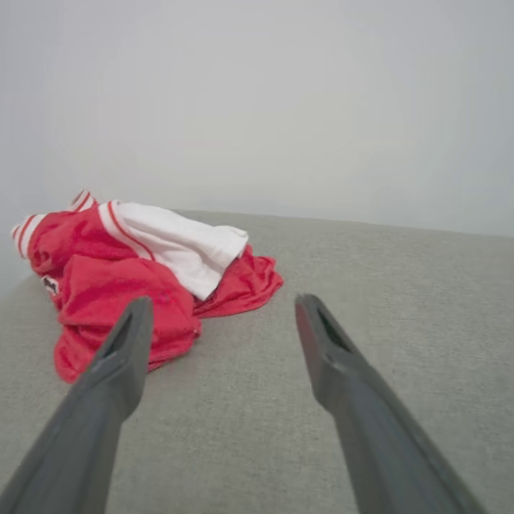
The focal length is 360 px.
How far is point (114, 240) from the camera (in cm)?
30.7
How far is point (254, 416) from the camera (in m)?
0.237
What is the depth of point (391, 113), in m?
0.556
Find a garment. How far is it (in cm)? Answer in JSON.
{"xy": [143, 276], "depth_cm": 26.8}
